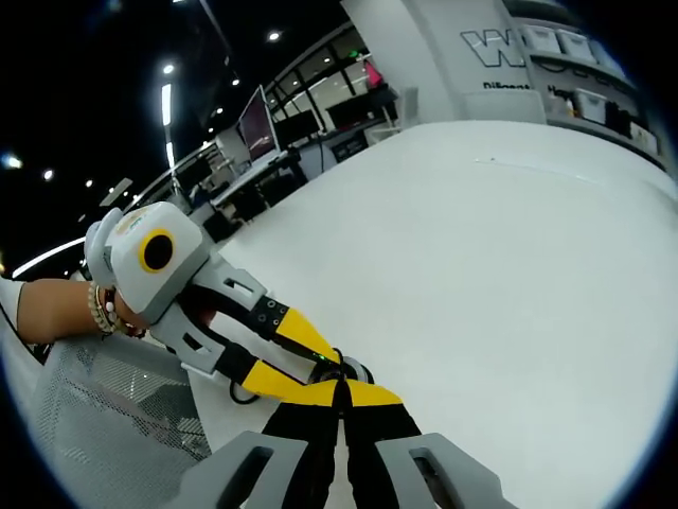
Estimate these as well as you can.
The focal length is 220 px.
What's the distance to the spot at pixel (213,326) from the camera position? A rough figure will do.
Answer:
around 0.26 meters
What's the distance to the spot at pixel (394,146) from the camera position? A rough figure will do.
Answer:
around 0.62 meters
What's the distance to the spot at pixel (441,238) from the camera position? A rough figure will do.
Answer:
around 0.22 meters
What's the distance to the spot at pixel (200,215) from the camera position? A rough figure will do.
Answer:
around 2.75 meters
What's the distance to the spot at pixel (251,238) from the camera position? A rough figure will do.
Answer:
around 0.46 meters
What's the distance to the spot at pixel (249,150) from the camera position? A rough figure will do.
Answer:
around 0.75 meters
